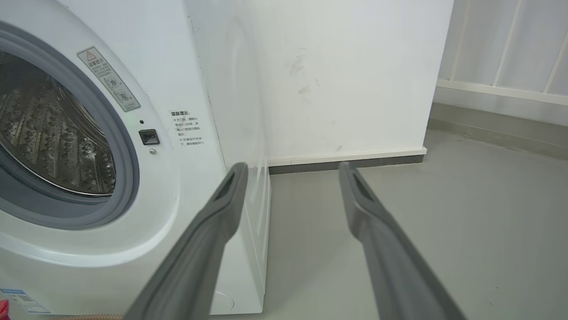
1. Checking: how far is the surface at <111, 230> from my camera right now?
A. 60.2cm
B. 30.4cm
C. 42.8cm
C
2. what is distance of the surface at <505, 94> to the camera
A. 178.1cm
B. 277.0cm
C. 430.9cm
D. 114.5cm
D
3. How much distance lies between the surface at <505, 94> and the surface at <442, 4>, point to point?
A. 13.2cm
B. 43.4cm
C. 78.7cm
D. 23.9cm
C
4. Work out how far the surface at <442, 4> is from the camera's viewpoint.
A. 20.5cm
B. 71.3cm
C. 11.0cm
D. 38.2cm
B
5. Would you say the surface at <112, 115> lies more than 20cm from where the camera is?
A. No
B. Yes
B
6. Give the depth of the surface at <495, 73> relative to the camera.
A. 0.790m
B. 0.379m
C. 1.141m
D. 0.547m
C
